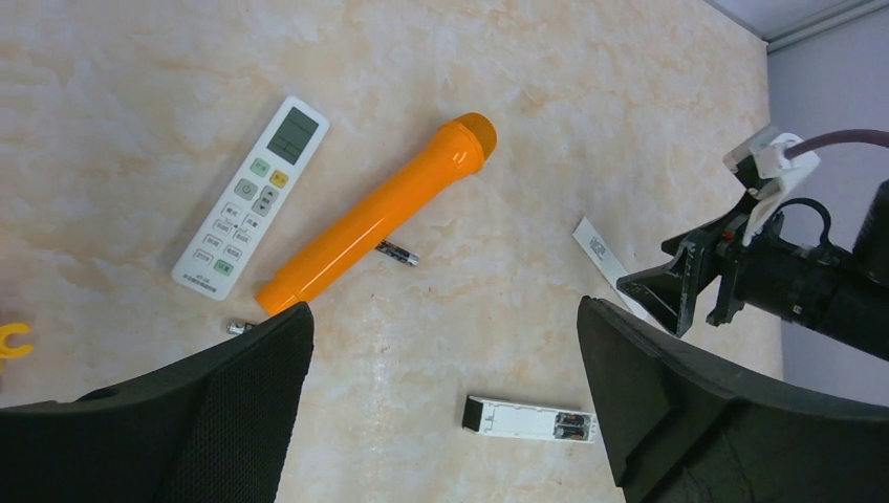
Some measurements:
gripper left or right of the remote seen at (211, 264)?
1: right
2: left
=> 1: right
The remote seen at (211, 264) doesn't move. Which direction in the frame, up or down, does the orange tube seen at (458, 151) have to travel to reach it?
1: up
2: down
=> 2: down
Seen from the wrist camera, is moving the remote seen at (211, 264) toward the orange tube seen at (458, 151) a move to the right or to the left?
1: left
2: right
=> 2: right
